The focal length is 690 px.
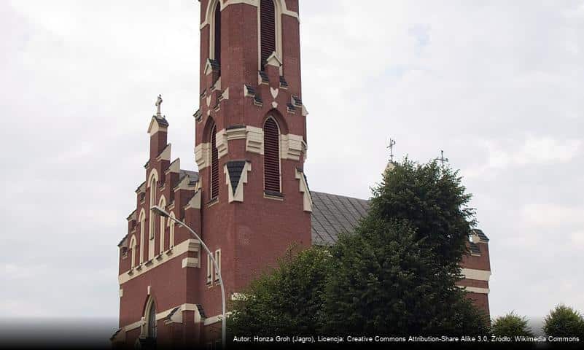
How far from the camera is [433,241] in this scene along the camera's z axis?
3069 centimetres

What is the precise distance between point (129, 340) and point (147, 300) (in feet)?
10.7

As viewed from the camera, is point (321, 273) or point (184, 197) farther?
point (184, 197)

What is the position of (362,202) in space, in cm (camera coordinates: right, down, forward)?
(618, 239, 5997)

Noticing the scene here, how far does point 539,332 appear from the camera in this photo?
140 feet

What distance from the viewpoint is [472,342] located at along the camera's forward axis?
27734mm

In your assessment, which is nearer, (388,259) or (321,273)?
(388,259)

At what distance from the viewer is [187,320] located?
41500mm

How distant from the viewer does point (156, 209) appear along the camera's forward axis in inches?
1075

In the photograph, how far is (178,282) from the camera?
43344 mm

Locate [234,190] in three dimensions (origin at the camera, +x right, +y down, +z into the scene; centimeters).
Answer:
(-341, 93, 4062)

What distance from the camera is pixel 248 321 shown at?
1320 inches

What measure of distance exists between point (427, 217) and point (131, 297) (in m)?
27.9

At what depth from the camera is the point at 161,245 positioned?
153 ft

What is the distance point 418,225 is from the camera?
1214 inches

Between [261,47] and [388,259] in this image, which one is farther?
[261,47]

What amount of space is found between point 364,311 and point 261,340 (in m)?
5.42

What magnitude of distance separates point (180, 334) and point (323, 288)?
38.4 ft

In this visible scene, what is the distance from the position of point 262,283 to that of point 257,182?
8519 millimetres

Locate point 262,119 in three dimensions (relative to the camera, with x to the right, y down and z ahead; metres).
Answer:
(-1.84, -3.52, 43.31)

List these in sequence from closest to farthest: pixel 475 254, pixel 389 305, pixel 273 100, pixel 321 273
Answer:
pixel 389 305, pixel 321 273, pixel 273 100, pixel 475 254

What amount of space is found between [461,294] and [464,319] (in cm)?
106

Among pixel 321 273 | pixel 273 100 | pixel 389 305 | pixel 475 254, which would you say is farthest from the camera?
pixel 475 254
